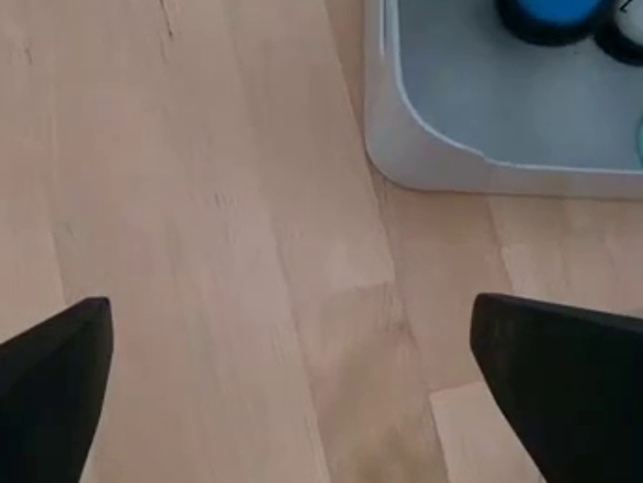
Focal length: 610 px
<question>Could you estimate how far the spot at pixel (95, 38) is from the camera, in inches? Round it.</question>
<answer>Approx. 10 inches</answer>
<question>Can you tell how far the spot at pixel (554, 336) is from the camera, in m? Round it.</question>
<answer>Approx. 0.09 metres</answer>
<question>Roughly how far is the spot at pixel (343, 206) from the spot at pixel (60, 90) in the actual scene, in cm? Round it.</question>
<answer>Approx. 14 centimetres</answer>
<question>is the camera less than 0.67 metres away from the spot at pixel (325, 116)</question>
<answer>Yes</answer>
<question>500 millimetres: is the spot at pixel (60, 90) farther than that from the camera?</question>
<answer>No</answer>
